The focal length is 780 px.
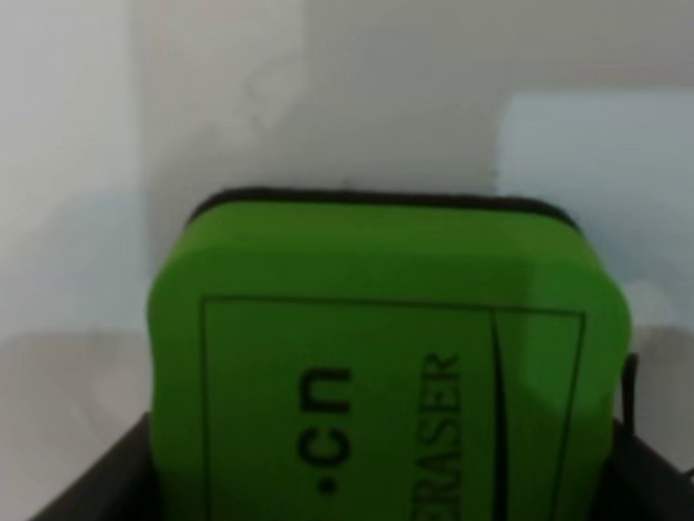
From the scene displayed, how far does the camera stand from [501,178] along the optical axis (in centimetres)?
11.2

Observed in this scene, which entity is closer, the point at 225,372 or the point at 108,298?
the point at 225,372

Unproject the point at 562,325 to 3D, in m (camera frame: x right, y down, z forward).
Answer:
(0.025, 0.008, 0.091)

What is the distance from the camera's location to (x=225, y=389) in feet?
0.31

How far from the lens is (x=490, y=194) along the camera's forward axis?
11.3cm

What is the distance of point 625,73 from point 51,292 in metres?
0.09

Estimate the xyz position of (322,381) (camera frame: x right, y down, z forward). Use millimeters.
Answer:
(-3, 14, 94)

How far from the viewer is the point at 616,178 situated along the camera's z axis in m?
0.11

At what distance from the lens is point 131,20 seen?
10.2 cm

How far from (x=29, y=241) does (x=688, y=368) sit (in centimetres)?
10.4

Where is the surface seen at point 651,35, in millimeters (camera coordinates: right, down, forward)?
(40, -29, 103)

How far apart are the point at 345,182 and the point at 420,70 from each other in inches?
0.74

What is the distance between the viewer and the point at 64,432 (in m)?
0.13

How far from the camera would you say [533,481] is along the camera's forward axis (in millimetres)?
98

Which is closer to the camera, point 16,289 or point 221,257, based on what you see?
point 221,257

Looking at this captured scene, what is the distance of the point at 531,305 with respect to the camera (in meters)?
0.09

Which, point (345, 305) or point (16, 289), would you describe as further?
point (16, 289)

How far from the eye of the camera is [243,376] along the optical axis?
0.308ft

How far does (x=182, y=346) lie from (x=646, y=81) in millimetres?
70
